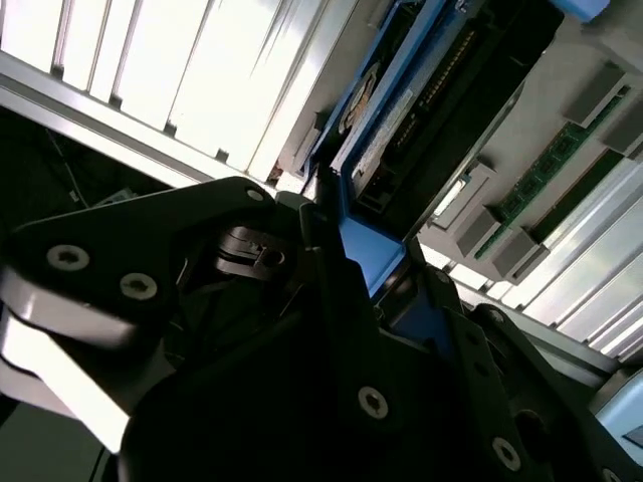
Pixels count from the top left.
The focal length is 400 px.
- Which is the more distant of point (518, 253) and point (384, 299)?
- Point (518, 253)
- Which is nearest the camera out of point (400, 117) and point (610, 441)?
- Point (610, 441)
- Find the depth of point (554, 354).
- 36.9 cm
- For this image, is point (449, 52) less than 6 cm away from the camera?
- Nope
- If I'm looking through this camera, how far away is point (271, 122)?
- 27.1 cm
